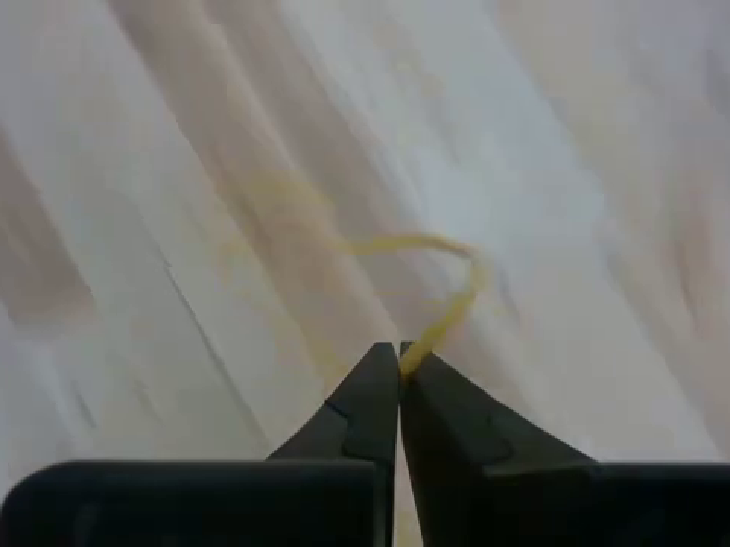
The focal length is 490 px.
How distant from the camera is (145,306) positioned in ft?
0.87

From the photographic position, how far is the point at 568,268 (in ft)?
0.86

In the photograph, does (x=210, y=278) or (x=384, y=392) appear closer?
(x=384, y=392)

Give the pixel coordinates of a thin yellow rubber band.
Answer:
[446, 322]

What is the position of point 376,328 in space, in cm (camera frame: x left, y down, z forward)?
(-0.6, 2.9, 26.3)

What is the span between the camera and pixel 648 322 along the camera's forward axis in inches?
10.23

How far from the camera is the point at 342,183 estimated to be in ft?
0.89

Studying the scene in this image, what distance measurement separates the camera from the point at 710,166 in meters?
0.27

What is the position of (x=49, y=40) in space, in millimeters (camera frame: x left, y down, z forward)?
(185, -137, 282)

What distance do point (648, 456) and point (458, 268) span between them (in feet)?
0.45

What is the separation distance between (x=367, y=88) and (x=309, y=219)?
8.0 centimetres

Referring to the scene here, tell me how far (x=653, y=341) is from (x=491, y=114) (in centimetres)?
14.7

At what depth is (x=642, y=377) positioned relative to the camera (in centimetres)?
25.7

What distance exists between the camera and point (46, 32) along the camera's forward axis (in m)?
0.28

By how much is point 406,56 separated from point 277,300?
0.15 meters

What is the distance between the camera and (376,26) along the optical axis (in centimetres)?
27.8

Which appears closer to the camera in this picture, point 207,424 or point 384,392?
point 384,392
